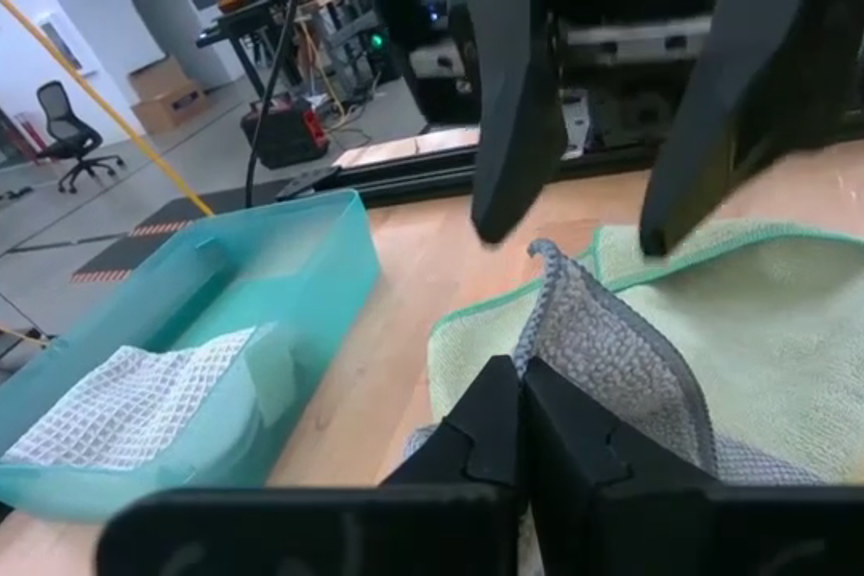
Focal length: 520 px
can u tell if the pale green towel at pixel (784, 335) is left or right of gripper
right
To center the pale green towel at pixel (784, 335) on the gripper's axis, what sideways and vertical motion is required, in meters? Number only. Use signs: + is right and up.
(0.135, -0.044)
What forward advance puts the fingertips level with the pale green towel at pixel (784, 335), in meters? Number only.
0.121
